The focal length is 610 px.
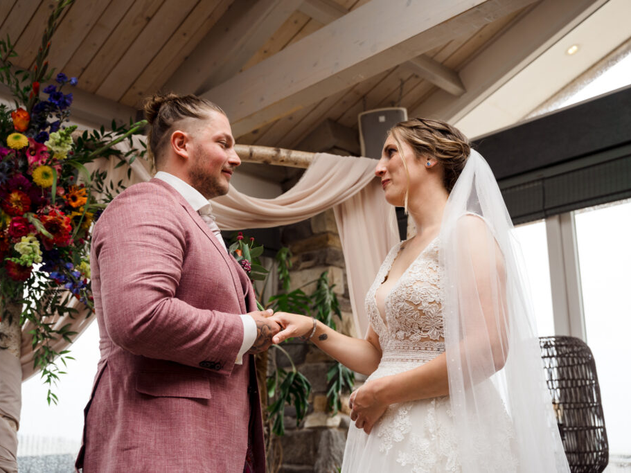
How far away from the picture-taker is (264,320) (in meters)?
1.39

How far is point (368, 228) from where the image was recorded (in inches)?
156

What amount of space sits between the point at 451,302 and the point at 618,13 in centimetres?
355

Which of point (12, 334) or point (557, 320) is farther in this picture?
point (557, 320)

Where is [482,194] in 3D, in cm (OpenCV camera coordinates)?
(49, -12, 181)

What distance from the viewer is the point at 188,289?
134cm

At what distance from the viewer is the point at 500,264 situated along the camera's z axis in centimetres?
171

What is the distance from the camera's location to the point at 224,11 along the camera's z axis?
13.4 ft

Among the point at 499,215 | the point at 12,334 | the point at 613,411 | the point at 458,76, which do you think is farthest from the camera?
the point at 458,76

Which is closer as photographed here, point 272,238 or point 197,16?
point 197,16

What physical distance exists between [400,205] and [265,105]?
1998 millimetres

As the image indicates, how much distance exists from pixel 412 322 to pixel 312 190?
85.7 inches

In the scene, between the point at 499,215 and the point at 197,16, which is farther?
the point at 197,16

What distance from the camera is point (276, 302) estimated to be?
15.8ft

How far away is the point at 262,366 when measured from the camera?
3.93m

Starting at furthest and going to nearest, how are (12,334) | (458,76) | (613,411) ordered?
(458,76) > (613,411) > (12,334)

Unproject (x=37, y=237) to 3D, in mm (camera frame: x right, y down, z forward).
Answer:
(-1092, 5, 2387)

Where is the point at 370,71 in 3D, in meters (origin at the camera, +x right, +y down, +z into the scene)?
(0.31, -0.95, 3.51)

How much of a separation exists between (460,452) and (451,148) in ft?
3.14

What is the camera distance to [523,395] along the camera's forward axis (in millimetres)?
1627

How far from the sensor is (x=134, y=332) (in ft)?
3.84

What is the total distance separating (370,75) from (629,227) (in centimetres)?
199

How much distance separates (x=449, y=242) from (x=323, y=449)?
3253mm
